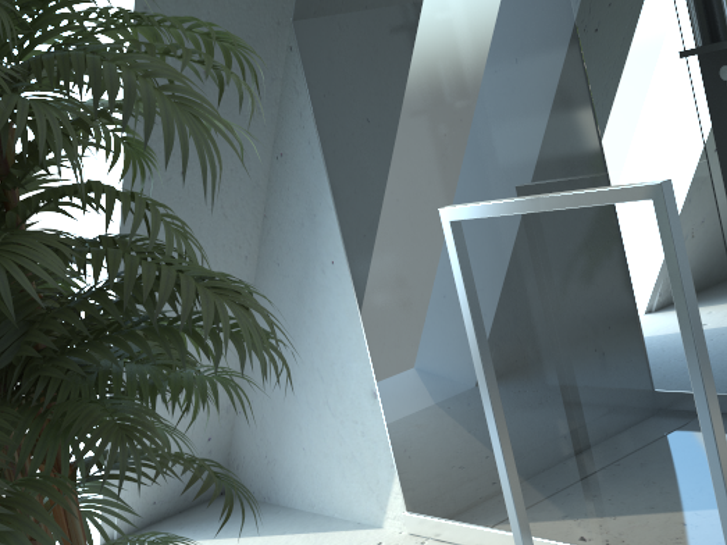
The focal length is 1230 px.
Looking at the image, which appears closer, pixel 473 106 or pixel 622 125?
pixel 622 125

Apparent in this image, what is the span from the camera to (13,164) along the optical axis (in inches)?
68.1

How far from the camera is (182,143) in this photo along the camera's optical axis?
1460 mm

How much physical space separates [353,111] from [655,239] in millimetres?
952

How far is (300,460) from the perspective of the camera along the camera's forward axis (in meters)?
3.65

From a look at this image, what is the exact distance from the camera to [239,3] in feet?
9.80

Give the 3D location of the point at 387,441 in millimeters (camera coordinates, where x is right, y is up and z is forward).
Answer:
(64, -440, 3253)

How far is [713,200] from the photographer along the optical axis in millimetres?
2178

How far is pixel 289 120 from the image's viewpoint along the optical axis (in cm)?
323

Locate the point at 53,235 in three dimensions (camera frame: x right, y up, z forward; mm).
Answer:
(-365, 45, 1494)

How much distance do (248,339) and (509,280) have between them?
1.28 metres

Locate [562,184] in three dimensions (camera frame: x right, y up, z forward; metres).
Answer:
(0.40, 0.18, 2.48)

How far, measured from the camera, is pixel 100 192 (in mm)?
1686

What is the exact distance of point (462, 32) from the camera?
260cm

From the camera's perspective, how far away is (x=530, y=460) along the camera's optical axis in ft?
9.17

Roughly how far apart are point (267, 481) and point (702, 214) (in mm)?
2020

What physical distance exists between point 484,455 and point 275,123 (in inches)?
41.0

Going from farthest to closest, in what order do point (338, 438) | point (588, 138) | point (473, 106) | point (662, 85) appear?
1. point (338, 438)
2. point (473, 106)
3. point (588, 138)
4. point (662, 85)

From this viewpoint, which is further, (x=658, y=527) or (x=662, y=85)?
(x=658, y=527)

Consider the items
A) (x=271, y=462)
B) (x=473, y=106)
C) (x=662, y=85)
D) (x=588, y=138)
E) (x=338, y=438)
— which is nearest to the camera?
(x=662, y=85)

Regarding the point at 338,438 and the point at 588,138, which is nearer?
the point at 588,138

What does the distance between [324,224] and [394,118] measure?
459 millimetres

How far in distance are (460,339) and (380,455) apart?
0.55 m
